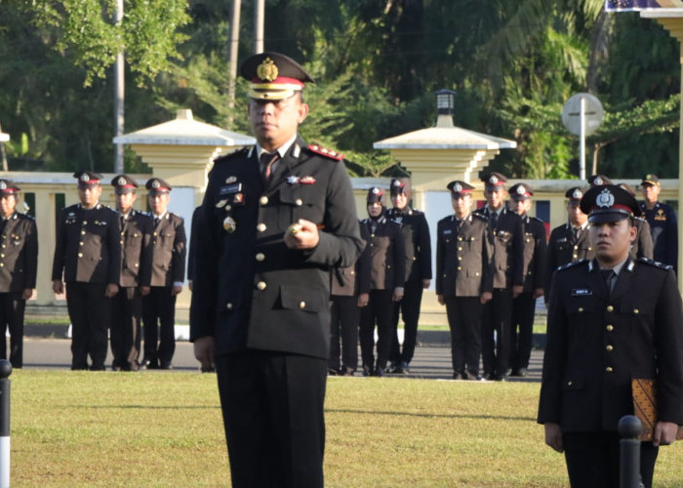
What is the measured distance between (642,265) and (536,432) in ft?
25.6

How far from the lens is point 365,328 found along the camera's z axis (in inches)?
1105

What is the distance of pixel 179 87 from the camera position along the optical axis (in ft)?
246

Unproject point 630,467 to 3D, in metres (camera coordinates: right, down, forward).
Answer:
(0.95, 0.74, 8.92)

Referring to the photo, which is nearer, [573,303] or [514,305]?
[573,303]

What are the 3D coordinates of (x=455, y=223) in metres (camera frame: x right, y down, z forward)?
(1.15, -0.20, 27.37)

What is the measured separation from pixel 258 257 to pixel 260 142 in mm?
562

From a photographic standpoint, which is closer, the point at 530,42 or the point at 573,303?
the point at 573,303

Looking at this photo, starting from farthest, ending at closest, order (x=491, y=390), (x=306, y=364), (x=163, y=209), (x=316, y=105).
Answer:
(x=316, y=105) > (x=163, y=209) > (x=491, y=390) > (x=306, y=364)

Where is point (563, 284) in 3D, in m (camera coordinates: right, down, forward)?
(0.95, 0.17, 11.56)

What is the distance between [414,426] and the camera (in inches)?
776

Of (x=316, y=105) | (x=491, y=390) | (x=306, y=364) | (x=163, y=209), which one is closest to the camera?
(x=306, y=364)

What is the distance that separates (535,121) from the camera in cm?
6285

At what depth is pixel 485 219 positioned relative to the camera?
89.6 ft

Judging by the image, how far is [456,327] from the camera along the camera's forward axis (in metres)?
27.0

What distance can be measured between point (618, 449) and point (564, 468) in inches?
217

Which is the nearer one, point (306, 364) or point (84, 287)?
point (306, 364)

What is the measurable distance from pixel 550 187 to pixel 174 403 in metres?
12.1

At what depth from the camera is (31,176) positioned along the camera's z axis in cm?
3449

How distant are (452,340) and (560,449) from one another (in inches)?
612

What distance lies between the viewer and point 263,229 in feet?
35.3

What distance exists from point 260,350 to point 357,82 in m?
62.9

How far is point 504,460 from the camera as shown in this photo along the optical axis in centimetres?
1711
